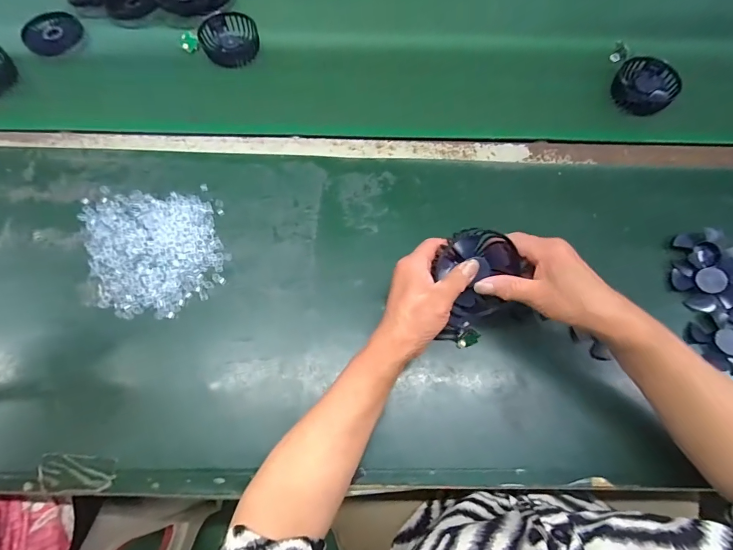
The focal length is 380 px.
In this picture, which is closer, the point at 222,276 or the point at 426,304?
the point at 426,304

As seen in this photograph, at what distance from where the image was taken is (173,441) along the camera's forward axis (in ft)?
1.323

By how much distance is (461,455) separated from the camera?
1.305 feet

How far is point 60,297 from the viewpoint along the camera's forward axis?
460 mm

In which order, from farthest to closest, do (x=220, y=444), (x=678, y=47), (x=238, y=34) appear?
(x=678, y=47) > (x=238, y=34) > (x=220, y=444)

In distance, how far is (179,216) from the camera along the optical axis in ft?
1.587

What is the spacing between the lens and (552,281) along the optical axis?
1.130 feet

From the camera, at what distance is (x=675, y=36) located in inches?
36.18

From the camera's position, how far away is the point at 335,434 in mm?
337

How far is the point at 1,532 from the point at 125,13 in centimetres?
74.8

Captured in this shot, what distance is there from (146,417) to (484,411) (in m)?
0.364

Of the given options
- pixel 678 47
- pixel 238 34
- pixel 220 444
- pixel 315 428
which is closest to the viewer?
pixel 315 428

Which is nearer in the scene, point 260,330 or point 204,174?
point 260,330

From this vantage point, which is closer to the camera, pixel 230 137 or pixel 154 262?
pixel 154 262

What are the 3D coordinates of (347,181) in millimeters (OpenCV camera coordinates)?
(-25, -126, 517)

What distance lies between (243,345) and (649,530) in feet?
1.308

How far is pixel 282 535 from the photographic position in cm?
31.0

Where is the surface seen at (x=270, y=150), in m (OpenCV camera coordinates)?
(-0.133, -0.173, 0.536)

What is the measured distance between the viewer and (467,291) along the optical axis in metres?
0.387

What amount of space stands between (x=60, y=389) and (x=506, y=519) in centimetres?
47.1

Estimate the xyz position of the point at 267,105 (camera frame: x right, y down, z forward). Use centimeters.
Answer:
(-25.5, -43.9, 100.3)

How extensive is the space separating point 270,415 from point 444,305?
224 millimetres

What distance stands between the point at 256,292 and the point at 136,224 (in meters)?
0.177
